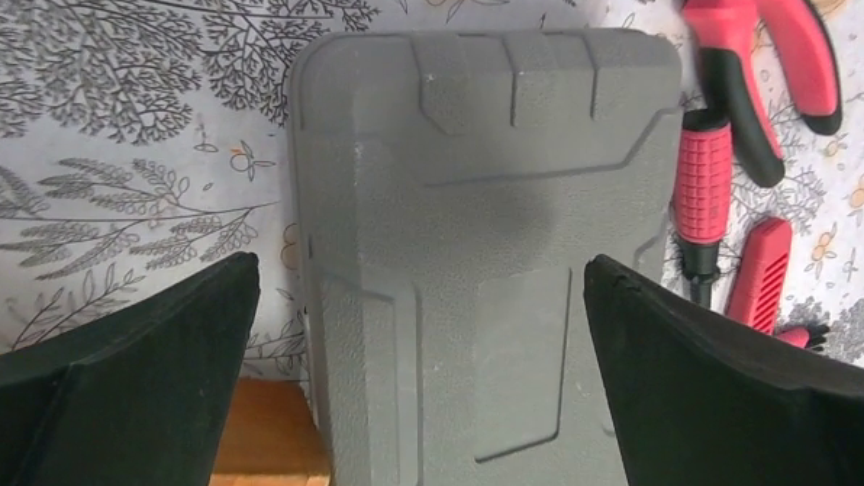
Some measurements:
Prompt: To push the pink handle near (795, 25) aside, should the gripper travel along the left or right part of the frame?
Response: Right

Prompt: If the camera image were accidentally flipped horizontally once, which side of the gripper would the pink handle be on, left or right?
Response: Left

